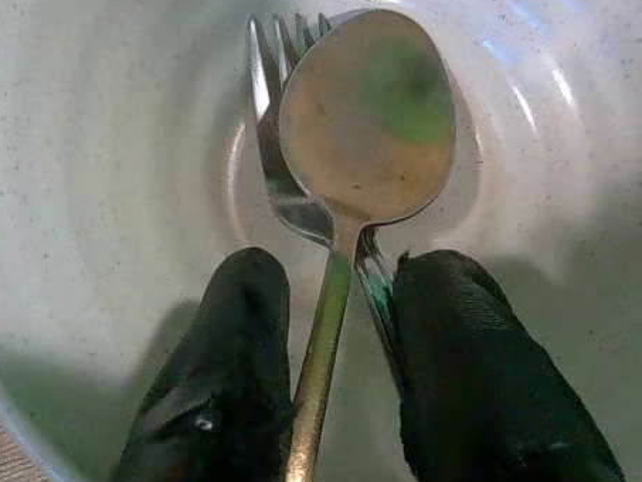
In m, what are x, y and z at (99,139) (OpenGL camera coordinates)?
(-0.043, 0.020, -0.110)

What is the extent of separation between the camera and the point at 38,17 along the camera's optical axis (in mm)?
97

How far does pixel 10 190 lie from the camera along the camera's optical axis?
92 millimetres

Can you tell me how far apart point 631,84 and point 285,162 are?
7.6cm

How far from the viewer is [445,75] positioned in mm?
132

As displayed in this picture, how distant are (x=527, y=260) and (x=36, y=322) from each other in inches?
3.96

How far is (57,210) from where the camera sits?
0.325 feet

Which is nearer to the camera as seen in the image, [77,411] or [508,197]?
[77,411]

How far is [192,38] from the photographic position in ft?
0.401

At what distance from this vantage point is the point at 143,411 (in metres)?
0.069

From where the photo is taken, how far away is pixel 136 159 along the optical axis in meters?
0.116

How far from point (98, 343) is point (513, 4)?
11.3 centimetres

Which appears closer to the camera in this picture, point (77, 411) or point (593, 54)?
point (77, 411)

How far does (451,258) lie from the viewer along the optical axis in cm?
9.6

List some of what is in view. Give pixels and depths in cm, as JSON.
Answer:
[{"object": "metal spoon", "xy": [366, 118], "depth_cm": 12.6}, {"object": "fork", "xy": [267, 112], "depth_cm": 12.8}]

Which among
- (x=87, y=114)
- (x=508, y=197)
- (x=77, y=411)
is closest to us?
(x=77, y=411)

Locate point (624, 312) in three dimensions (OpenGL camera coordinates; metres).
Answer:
(0.062, -0.015, -0.120)
